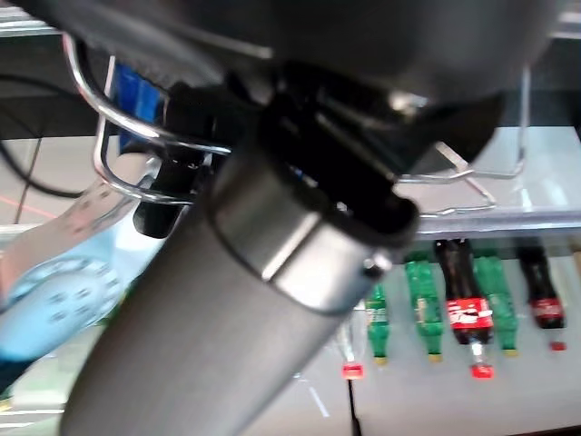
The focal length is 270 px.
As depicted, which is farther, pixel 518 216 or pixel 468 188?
pixel 468 188

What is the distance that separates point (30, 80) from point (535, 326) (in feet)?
4.09

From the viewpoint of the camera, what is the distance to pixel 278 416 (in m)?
0.57

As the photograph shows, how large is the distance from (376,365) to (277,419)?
238mm

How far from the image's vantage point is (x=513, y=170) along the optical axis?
74.0 centimetres

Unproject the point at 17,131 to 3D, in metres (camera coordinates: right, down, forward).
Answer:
(-0.713, -0.263, 0.702)

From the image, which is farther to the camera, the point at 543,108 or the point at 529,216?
the point at 543,108

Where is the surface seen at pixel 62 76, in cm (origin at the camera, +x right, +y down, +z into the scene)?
(-48.4, -32.9, 57.2)

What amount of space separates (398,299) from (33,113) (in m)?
0.99

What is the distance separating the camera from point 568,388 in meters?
0.59

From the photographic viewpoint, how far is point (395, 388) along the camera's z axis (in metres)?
0.59

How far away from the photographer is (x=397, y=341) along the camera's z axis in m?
0.62

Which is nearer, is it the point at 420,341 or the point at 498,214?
the point at 498,214

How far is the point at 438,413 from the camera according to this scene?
0.57 m

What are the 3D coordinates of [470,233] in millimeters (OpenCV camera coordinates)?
(290, 3, 443)

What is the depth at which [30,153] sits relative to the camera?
716 millimetres

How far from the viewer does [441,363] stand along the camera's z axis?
605 millimetres

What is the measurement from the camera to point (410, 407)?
57.7 cm

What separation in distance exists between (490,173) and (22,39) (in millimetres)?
1082

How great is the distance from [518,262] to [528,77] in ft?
1.43

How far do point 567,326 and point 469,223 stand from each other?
0.47 m
